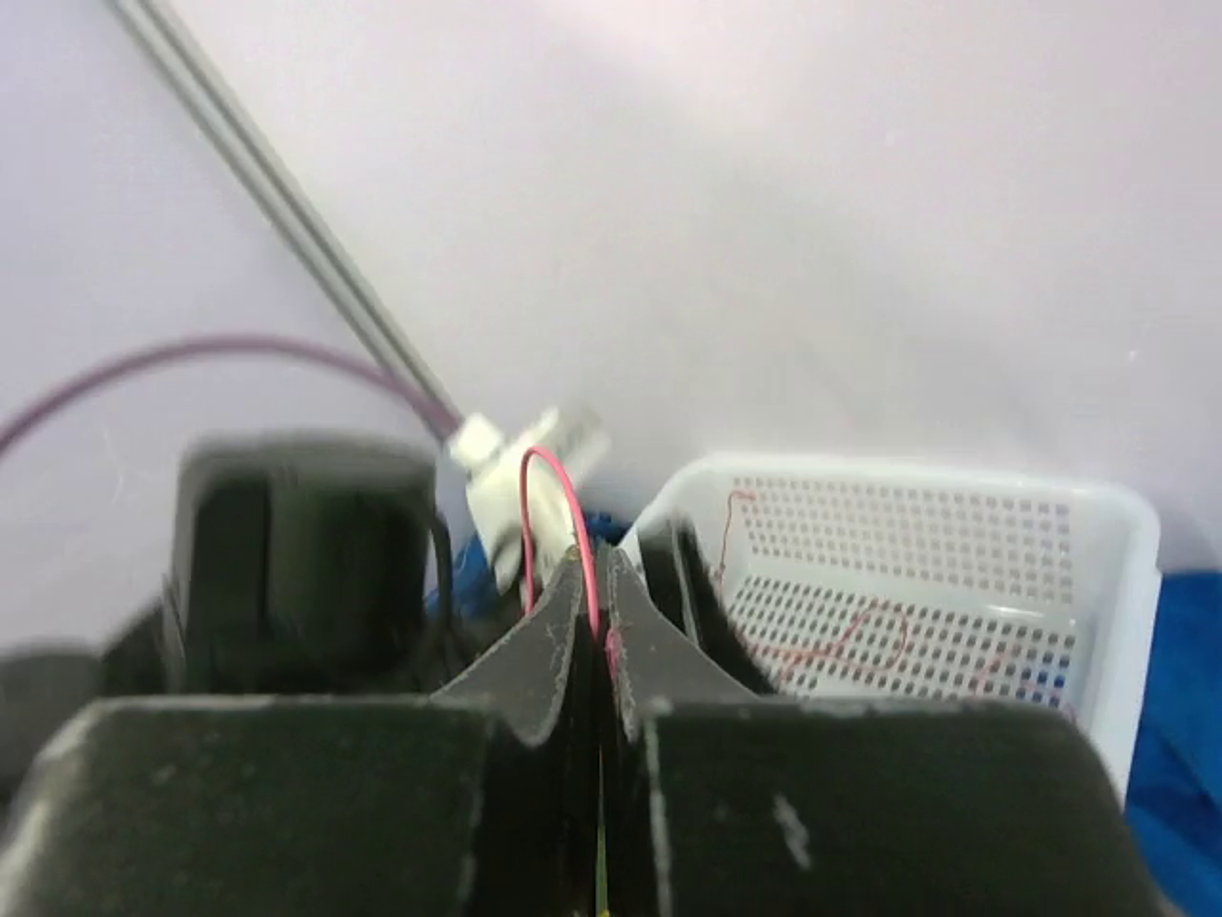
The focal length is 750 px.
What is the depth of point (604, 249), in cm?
53.2
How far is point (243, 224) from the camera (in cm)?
64.6
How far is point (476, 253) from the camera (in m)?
0.603
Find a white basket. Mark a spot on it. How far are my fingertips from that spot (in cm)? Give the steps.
Where the fingertips would meet: at (598, 564), depth ≈ 14.9 cm
White basket: at (905, 581), depth ≈ 56.8 cm
Ahead = object depth - fingertip depth = 56.8 - 14.9 = 41.9 cm
Right of the fingertips ≈ 23.0 cm
Down from the fingertips ≈ 7.2 cm
Total distance = √(ahead² + right² + down²) = √(41.9² + 23.0² + 7.2²) = 48.3 cm
